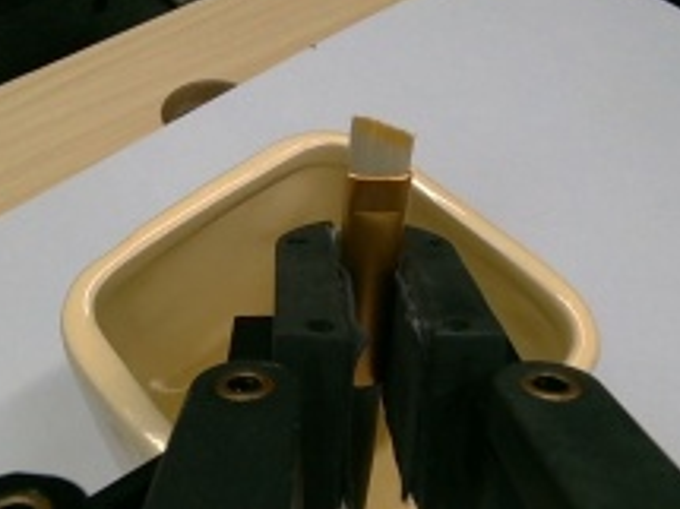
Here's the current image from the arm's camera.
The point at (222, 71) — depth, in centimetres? 37.2
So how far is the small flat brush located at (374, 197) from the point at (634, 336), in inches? 7.8
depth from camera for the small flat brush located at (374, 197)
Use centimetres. 10.1
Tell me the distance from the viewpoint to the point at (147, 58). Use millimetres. 374
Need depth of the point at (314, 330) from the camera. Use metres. 0.084
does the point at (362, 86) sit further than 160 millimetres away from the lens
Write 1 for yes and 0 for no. 1
